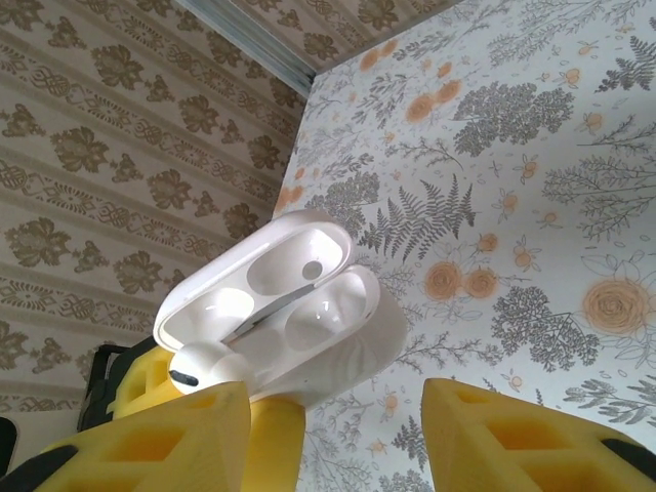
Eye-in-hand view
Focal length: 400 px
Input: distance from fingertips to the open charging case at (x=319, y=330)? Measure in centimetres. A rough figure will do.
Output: 2 centimetres in a straight line.
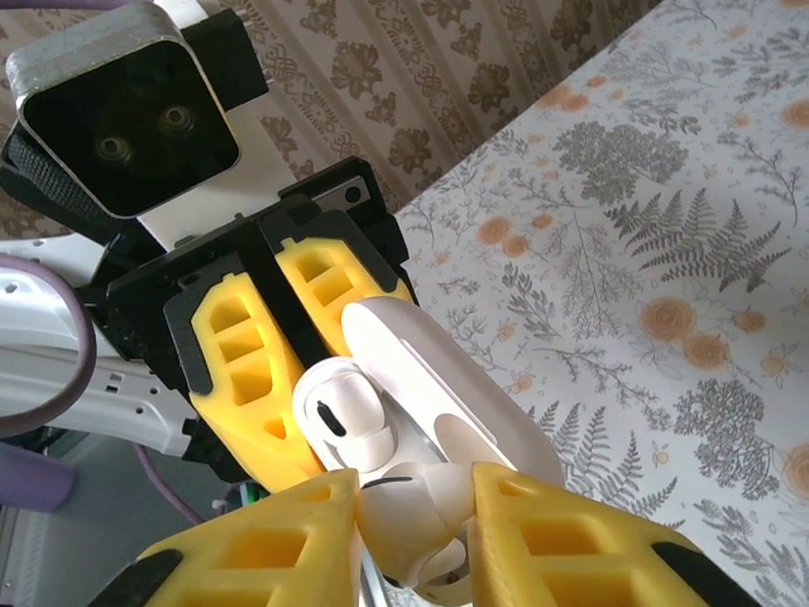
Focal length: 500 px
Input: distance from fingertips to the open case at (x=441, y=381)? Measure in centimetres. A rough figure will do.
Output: 2 centimetres in a straight line.
